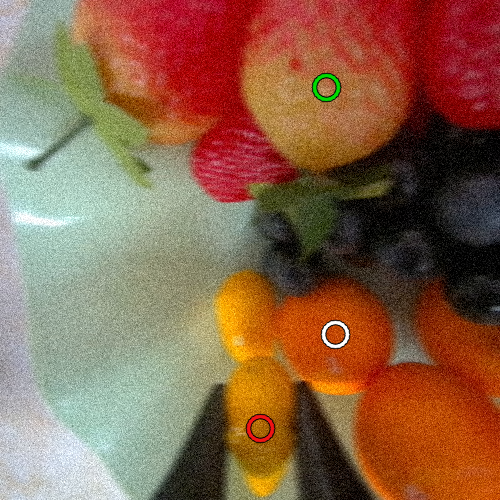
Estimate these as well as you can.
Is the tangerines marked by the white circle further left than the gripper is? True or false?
false
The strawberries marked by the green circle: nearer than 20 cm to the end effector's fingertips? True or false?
true
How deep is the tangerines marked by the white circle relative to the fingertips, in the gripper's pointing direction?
1.0 cm or so.
